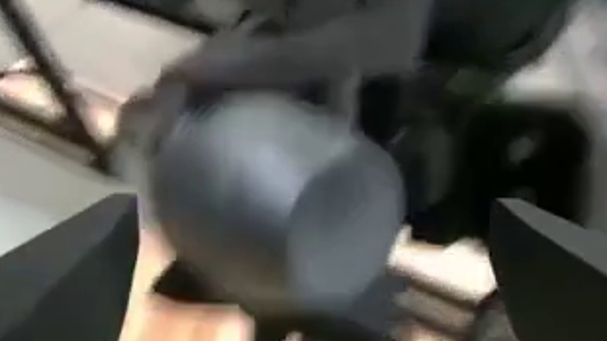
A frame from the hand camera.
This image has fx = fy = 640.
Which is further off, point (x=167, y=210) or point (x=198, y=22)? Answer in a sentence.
As for point (x=167, y=210) and point (x=198, y=22), the farther away is point (x=198, y=22).
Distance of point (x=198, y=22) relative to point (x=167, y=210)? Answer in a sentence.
From point (x=167, y=210) to point (x=198, y=22) it is 963mm.
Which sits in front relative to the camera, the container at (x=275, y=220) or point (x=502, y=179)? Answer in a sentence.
Of the container at (x=275, y=220) and point (x=502, y=179), the shallower in depth is the container at (x=275, y=220).
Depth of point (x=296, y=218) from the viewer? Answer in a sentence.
In this image, the depth of point (x=296, y=218) is roughly 116mm.
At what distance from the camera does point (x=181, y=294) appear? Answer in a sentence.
Point (x=181, y=294) is at a depth of 145mm.
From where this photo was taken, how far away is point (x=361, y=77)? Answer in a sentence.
The distance between the lens and point (x=361, y=77) is 190mm.
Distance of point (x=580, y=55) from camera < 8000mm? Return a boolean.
True
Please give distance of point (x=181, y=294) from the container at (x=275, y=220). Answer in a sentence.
The distance from point (x=181, y=294) to the container at (x=275, y=220) is 41mm.
